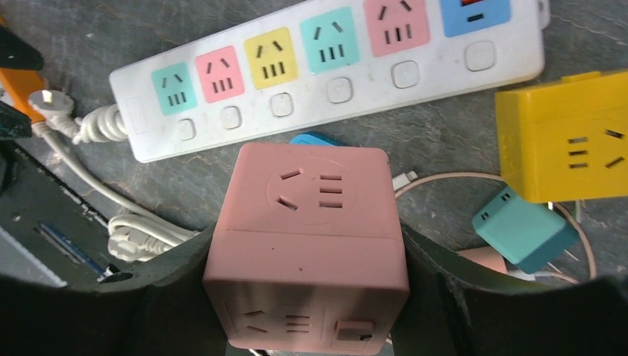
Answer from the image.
The point at 30,197 and the point at 324,199: distance? Answer in m. Number only. -> 0.42
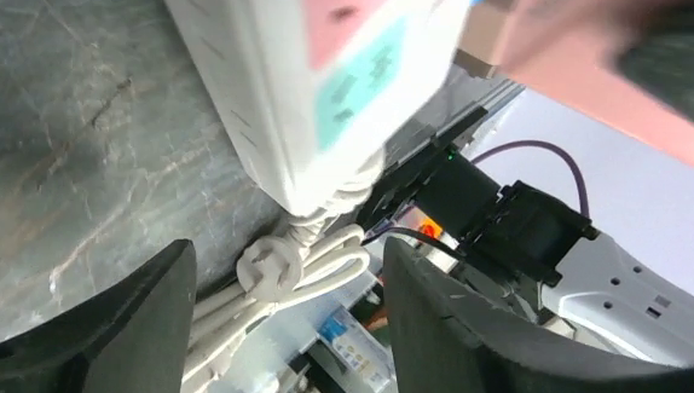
The point at 191,269 and the point at 256,391: distance? Answer in m. Number only. -> 0.67
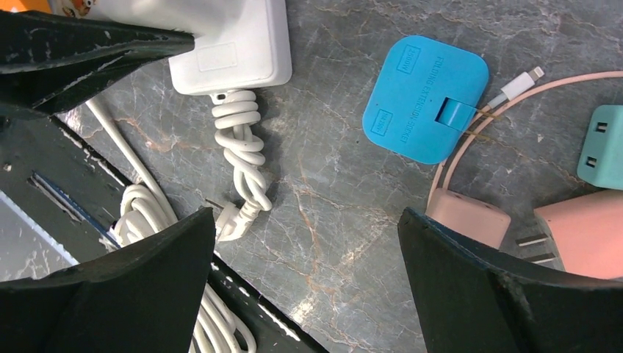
The point at 361,78 and the point at 303,161: distance? Answer in m. Number only. -> 0.07
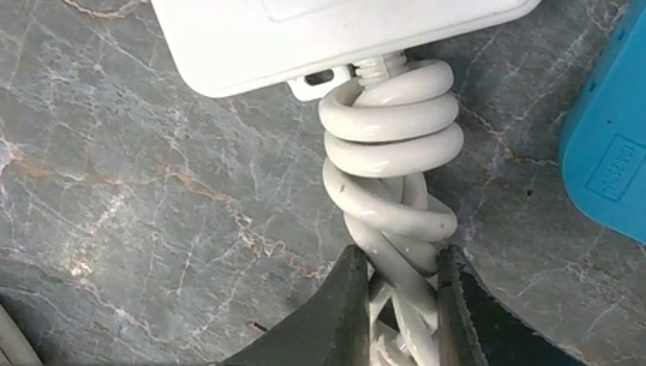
The point at 324,363 and the point at 498,273: distance? Answer in m. Number only. -> 0.10
